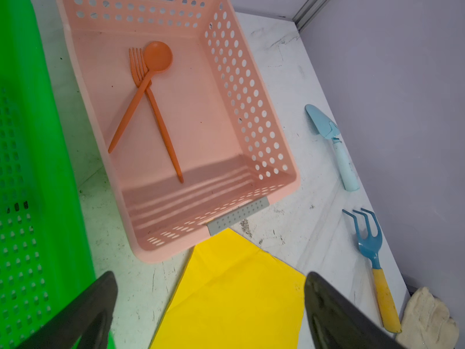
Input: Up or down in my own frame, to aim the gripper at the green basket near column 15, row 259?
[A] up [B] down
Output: [B] down
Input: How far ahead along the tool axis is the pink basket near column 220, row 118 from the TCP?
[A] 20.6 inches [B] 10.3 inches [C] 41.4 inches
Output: [B] 10.3 inches
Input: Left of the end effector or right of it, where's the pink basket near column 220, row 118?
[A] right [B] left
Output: [A] right
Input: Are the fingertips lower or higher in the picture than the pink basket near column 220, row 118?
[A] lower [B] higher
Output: [A] lower
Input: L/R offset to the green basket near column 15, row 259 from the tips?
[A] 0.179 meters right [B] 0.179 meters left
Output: [B] 0.179 meters left
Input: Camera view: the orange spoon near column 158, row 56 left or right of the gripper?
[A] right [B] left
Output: [B] left
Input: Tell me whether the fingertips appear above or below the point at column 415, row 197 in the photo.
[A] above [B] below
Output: [B] below
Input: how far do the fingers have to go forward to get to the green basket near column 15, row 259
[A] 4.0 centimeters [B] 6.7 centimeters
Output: [B] 6.7 centimeters
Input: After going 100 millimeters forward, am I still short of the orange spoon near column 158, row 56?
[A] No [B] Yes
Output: [B] Yes
